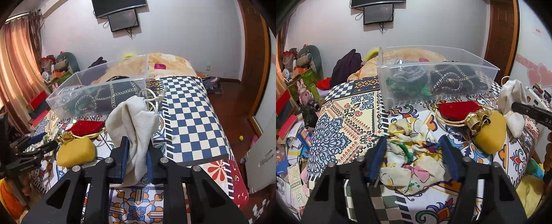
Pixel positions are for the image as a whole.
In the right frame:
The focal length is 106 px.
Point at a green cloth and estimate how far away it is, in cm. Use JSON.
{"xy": [409, 88], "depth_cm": 15.5}
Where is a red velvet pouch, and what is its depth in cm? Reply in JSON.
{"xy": [457, 108], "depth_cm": 16.7}
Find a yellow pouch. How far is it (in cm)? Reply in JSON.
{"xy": [491, 133], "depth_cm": 10.5}
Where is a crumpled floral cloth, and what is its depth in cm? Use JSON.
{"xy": [412, 155], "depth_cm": 10.3}
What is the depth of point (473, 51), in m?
1.67
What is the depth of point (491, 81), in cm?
19.5
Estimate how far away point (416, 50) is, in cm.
25.7
